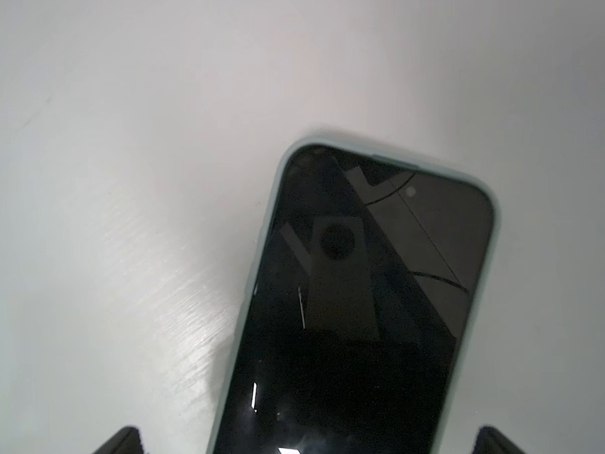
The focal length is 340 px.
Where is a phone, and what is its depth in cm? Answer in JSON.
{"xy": [369, 266], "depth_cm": 11.5}
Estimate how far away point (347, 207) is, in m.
0.116
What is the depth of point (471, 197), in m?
0.114
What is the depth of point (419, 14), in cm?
12.0
